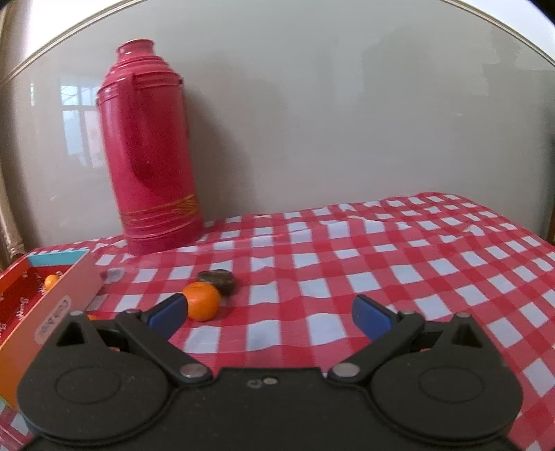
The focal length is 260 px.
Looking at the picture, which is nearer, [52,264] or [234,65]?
[52,264]

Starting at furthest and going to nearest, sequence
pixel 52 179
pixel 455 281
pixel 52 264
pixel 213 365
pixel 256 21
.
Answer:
1. pixel 52 179
2. pixel 256 21
3. pixel 52 264
4. pixel 455 281
5. pixel 213 365

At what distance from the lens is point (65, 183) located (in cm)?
48.0

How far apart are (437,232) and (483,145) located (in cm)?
41.0

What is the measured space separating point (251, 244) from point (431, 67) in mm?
566

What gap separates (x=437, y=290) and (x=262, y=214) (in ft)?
1.222

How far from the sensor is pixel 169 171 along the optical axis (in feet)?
1.191

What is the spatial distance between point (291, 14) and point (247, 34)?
0.102m

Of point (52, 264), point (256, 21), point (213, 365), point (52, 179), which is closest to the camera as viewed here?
point (213, 365)

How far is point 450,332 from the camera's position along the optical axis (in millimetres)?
66

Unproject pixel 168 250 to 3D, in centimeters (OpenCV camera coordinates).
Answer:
(-15.6, 2.3, 37.4)

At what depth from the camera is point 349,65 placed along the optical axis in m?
0.422

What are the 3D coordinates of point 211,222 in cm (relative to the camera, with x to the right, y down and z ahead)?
(-11.4, -2.5, 49.2)

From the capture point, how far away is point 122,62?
0.289 m

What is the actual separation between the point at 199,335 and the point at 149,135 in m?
0.276

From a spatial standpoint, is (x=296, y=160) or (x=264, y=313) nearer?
(x=264, y=313)

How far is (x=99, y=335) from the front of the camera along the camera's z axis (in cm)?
6.5

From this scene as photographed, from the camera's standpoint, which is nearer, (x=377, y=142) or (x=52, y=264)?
(x=52, y=264)

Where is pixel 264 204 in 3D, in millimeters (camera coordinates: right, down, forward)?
(-12, -64, 524)

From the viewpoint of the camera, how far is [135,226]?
370 mm

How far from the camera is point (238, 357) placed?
194mm

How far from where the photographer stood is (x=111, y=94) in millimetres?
288
